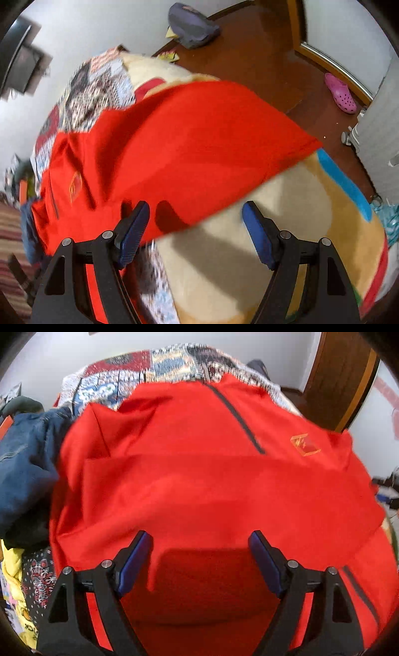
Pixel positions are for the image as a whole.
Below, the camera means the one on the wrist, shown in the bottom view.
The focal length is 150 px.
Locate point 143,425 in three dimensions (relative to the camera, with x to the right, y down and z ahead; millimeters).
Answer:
(-77, -92, 185)

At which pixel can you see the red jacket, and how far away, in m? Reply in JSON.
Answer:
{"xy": [200, 482], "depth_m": 0.149}

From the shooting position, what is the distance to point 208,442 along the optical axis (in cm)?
16.7

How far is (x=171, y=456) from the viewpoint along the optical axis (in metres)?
0.151

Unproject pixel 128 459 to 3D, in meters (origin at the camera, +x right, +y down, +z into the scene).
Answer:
(-0.071, -0.034, 0.139)

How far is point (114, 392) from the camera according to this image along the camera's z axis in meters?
0.310

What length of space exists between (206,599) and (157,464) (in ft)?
0.423

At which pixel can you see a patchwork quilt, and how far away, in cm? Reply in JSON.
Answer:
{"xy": [149, 367], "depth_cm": 37.2}

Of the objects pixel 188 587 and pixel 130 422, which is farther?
pixel 130 422

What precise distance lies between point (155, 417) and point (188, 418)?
0.161ft

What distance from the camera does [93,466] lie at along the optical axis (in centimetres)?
12.1

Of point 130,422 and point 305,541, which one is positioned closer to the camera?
point 305,541

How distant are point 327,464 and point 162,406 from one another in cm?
27.6

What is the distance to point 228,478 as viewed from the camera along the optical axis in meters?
0.152

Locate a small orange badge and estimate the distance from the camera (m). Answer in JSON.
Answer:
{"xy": [305, 445], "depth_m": 0.198}

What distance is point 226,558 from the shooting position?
0.375ft

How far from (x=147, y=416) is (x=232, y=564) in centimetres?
20.7

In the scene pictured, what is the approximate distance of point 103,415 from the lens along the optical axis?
0.503ft

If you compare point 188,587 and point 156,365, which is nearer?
point 188,587

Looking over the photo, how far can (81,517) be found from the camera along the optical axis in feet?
0.419
